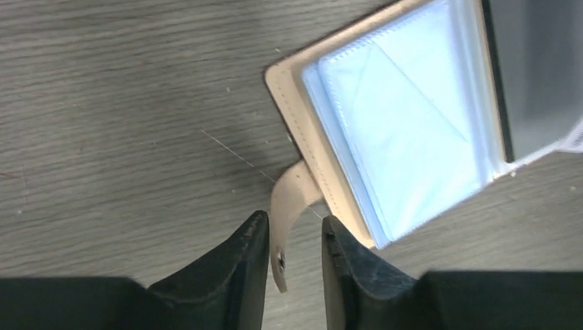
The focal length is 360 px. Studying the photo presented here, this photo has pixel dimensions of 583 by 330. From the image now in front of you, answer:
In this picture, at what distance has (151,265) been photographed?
0.161 meters

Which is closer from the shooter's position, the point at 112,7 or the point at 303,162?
the point at 112,7

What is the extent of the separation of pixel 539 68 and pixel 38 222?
219 mm

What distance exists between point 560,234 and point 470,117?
127 millimetres

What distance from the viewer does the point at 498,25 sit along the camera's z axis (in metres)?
0.144

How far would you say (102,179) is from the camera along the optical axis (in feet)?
0.460

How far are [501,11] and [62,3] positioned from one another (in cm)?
15.8

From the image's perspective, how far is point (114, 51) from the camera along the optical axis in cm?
12.3

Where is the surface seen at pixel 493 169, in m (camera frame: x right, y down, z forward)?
(0.100, 0.002, 0.174)

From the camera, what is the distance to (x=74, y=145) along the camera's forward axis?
0.132m

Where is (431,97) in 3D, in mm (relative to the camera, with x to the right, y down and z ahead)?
(59, -28, 151)

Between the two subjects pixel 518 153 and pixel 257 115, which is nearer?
pixel 257 115

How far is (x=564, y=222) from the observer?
0.708ft

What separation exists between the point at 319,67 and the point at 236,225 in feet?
0.255

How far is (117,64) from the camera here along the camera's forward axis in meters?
0.125

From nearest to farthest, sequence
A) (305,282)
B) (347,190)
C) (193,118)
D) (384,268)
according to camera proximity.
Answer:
1. (384,268)
2. (193,118)
3. (347,190)
4. (305,282)

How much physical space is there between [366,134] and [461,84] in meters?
0.046

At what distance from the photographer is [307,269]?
0.183 m

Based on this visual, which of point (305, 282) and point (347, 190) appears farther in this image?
point (305, 282)

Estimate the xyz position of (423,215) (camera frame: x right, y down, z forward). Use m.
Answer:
(0.065, 0.025, 0.174)

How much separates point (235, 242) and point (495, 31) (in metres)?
0.132

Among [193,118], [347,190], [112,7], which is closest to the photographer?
[112,7]

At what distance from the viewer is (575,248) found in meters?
0.230
